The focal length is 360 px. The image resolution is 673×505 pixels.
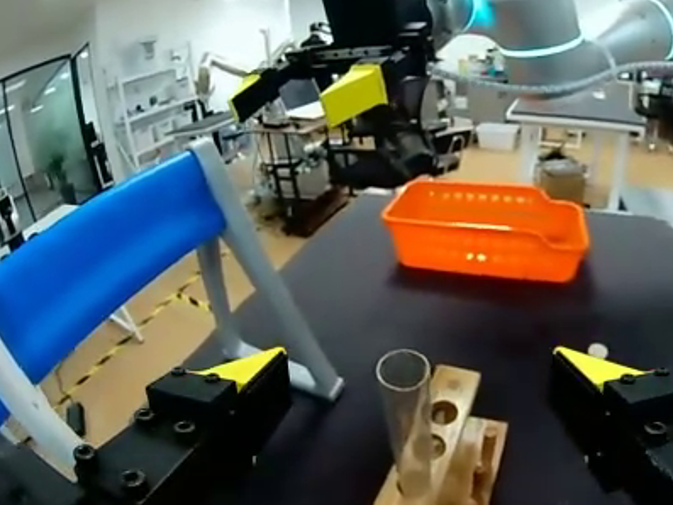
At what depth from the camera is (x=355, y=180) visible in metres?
1.893

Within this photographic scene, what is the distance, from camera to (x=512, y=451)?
0.858 feet

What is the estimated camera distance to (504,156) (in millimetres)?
3143

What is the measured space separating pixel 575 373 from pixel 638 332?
1.276ft

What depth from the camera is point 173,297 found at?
203.8 cm

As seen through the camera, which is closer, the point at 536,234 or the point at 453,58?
the point at 536,234

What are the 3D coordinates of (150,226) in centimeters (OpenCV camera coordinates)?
(-13.5, -1.5, 23.3)

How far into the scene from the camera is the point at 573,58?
274 mm

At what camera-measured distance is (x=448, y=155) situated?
196.8 centimetres

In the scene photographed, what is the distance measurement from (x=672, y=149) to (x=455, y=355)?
447.6cm

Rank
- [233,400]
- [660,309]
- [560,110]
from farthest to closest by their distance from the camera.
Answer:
[560,110]
[660,309]
[233,400]

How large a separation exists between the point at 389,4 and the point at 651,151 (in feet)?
13.988

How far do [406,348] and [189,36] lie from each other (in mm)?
5429

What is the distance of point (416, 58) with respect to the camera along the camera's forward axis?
21.6 centimetres

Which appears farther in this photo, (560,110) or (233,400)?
(560,110)

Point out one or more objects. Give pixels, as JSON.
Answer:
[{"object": "tube", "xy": [404, 412]}]

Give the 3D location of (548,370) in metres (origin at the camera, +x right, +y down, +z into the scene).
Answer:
(0.220, 0.134, 0.325)

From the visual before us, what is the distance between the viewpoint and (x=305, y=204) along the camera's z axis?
2607 mm
